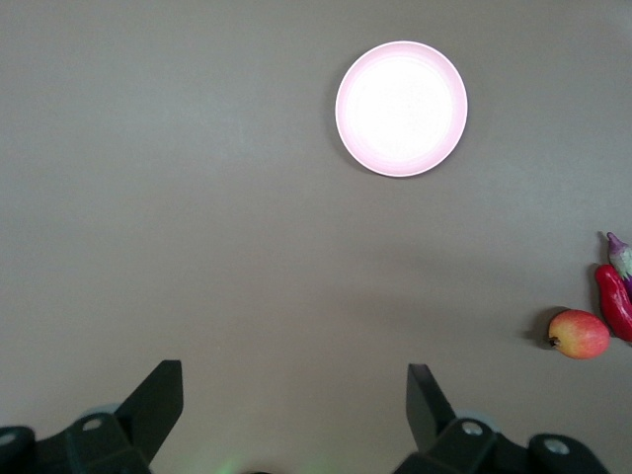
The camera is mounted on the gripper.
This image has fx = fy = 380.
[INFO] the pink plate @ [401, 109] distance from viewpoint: 59.7 cm.
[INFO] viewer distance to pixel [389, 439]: 68.5 cm.
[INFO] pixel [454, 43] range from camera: 58.6 cm.
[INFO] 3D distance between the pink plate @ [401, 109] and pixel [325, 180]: 16.2 cm.
